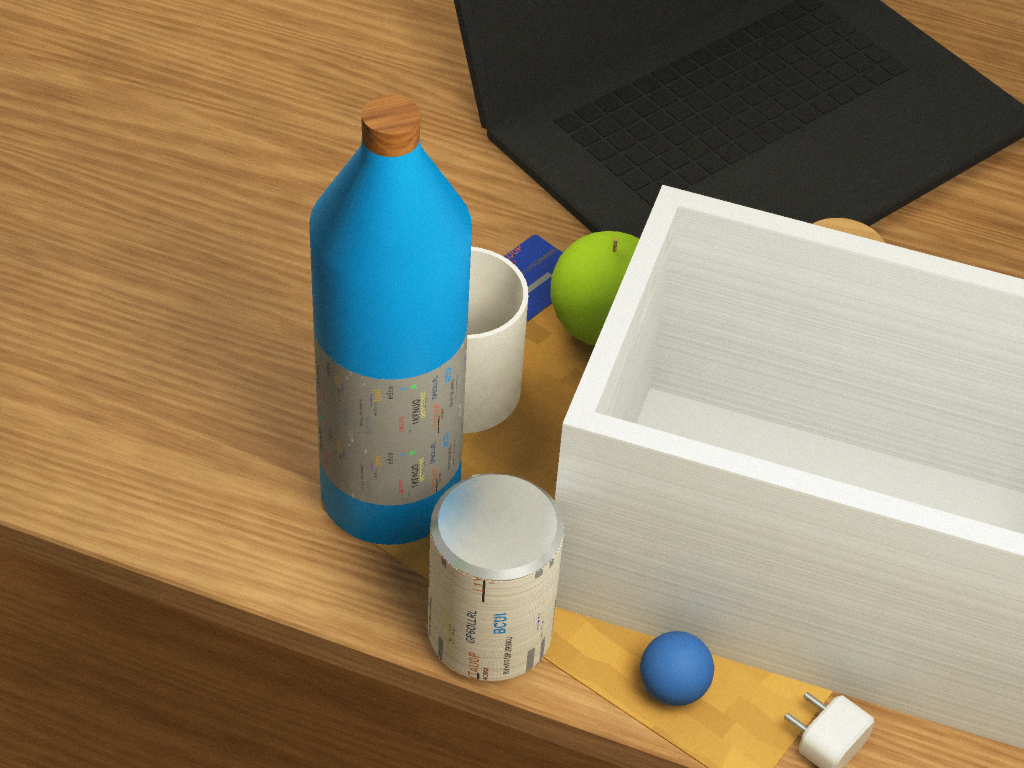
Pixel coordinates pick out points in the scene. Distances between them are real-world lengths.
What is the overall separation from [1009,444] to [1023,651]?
0.636 feet

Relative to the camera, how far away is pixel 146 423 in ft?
4.133

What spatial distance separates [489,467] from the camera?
124.8 centimetres

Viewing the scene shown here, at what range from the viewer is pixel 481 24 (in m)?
1.408

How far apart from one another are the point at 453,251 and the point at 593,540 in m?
0.195

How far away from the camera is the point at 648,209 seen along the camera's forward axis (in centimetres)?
139.3

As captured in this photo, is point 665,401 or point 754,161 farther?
point 754,161

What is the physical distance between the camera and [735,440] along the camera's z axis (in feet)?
4.161

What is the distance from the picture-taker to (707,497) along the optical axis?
1.059 meters

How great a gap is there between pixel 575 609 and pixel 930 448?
0.849 feet

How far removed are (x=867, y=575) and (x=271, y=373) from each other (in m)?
0.435

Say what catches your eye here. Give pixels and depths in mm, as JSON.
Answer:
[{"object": "charger", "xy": [833, 732], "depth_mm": 1101}, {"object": "ball", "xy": [677, 668], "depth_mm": 1109}]

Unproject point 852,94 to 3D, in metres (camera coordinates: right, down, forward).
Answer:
(0.259, -0.220, 1.485)

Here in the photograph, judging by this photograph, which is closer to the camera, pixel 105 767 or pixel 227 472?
pixel 227 472

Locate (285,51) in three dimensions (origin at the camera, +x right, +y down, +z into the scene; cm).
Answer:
(-17.5, -25.6, 150.8)

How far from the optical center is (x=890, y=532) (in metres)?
1.030

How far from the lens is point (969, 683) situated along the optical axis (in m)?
1.102

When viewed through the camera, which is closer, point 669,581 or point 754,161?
point 669,581
